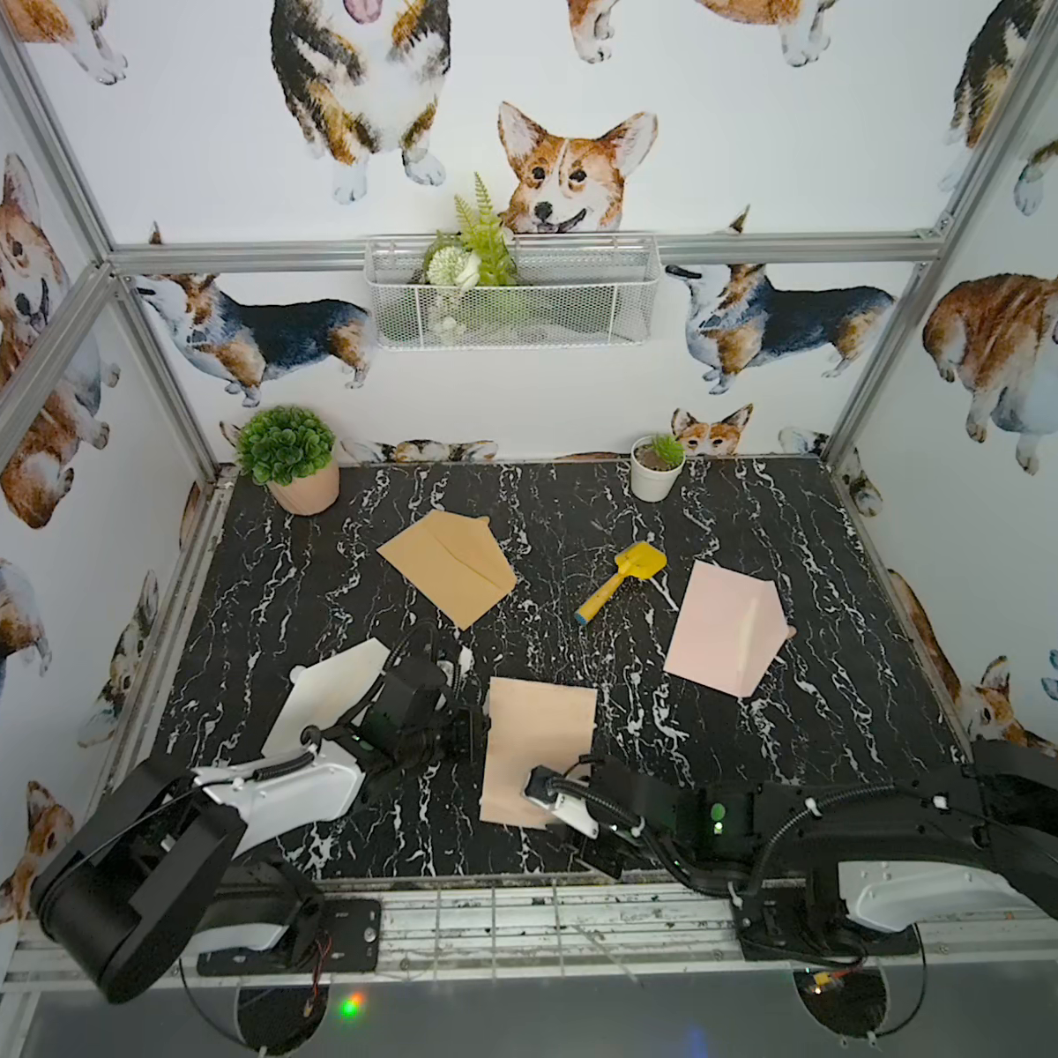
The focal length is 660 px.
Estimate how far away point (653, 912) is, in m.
0.772
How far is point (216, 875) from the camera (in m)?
0.449
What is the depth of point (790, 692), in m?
0.946
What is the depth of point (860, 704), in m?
0.933
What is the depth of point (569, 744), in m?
0.890
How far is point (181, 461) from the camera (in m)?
1.207
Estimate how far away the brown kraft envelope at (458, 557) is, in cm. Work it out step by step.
Actual span ≈ 15.3 cm
Edge pixels: (425, 590), (490, 524)
Span in pixels = sqrt((490 - 425)^2 + (590 - 524)^2) = 93 px
Depth = focal length * actual span / span in pixels = 660 * 15.3 / 93 = 108.6 cm
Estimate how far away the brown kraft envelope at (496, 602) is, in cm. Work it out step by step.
Actual span ≈ 10.7 cm
Edge pixels: (474, 627), (518, 577)
Span in pixels = sqrt((518 - 474)^2 + (627 - 577)^2) = 67 px
Depth = focal length * actual span / span in pixels = 660 * 10.7 / 67 = 105.4 cm
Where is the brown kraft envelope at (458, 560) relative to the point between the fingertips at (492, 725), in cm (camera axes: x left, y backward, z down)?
5.8, -20.8, -20.9
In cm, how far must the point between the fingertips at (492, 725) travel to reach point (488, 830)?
12.7
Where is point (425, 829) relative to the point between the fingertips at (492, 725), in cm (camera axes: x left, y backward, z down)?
8.4, 5.4, 11.4
